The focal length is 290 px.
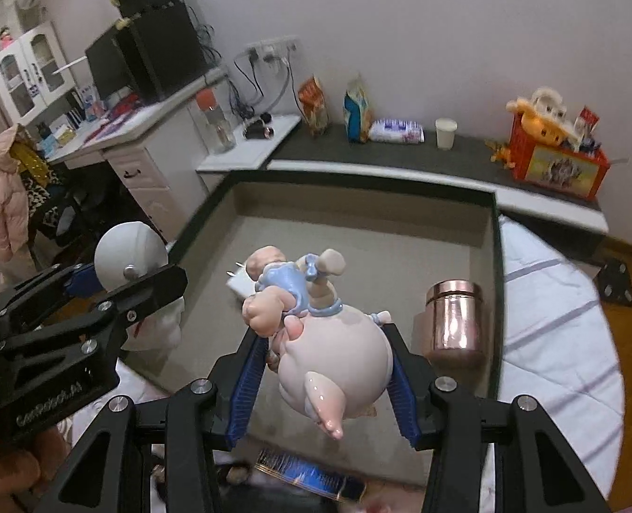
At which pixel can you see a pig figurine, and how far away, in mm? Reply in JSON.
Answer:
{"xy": [326, 354], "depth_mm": 85}

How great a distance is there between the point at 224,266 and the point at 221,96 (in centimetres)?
108.9

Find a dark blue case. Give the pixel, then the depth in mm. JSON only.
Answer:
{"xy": [307, 476], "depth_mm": 155}

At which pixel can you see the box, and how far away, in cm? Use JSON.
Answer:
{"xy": [364, 183], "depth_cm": 26.7}

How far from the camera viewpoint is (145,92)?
839mm

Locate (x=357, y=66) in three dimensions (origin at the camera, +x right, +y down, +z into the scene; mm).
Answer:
(147, -689, 879)

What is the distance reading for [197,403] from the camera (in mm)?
67

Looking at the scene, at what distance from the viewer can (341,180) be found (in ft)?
0.895

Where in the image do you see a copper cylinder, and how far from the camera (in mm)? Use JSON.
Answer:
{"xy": [453, 320], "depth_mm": 172}

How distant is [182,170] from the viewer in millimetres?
989

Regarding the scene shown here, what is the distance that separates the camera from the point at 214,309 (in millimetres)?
265

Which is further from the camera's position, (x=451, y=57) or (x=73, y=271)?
(x=451, y=57)

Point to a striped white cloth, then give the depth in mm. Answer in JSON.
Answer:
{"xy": [556, 336], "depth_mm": 176}

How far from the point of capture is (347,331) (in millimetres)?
90

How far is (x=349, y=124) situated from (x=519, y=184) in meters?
0.602

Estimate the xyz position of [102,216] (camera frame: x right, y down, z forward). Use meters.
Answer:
(-1.203, -0.225, 1.298)

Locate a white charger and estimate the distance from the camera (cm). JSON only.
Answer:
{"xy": [239, 282], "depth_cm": 24.9}

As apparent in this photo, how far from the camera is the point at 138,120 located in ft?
2.594

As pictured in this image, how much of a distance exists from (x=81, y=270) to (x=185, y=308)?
149 mm

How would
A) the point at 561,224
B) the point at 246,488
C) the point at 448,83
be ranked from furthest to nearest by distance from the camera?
the point at 448,83 → the point at 561,224 → the point at 246,488

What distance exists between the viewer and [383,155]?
0.900m

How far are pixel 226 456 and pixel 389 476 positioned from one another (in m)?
0.123

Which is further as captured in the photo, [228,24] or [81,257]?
[81,257]
